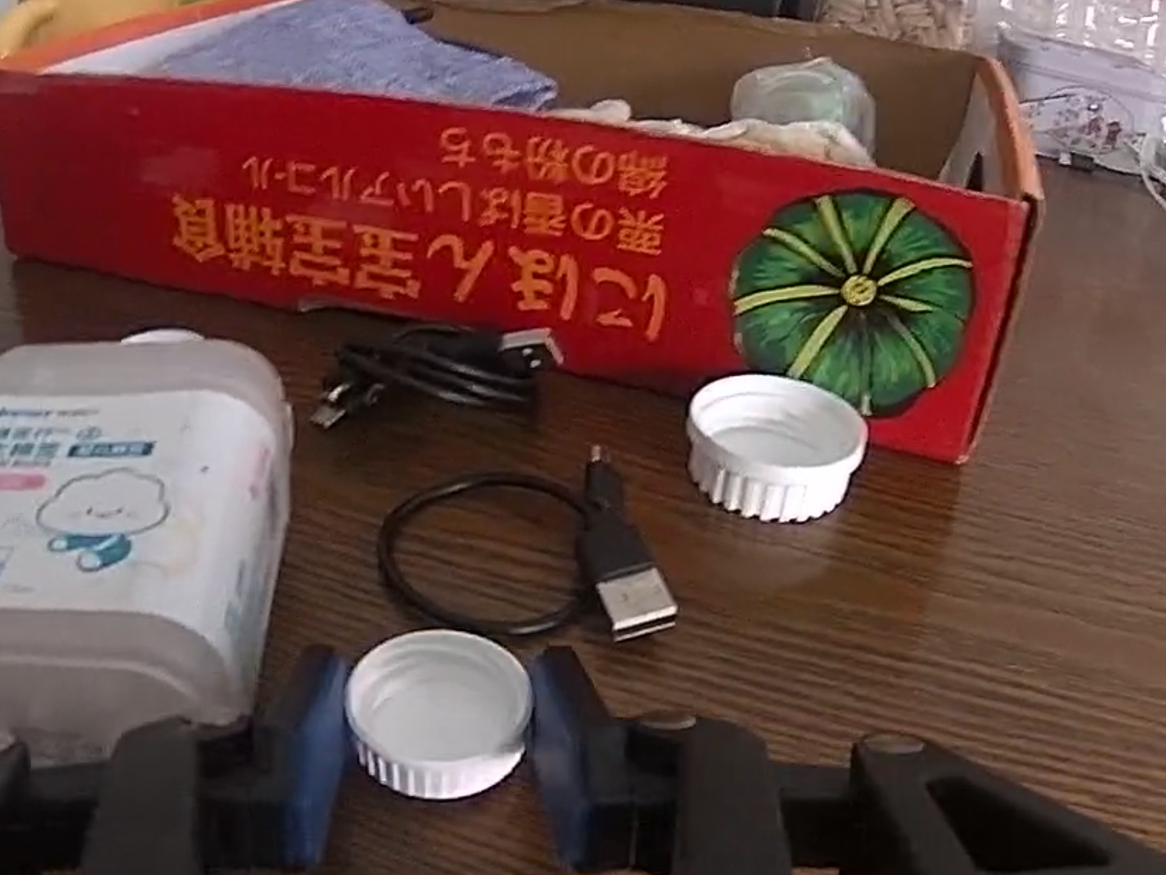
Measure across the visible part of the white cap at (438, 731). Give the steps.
Actual span ~ 2.6 cm
Opposite edges: (438, 630), (438, 801)
Span in pixels = 801 - 630 = 171 px
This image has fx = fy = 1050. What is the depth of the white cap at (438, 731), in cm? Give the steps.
Depth = focal length * actual span / span in pixels = 1050 * 2.6 / 171 = 16.0 cm
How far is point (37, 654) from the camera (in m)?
0.133
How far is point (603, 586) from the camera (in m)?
0.195
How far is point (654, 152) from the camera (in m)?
0.239
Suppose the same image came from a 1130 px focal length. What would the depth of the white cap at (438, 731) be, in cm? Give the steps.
Depth = focal length * actual span / span in pixels = 1130 * 2.6 / 171 = 17.2 cm
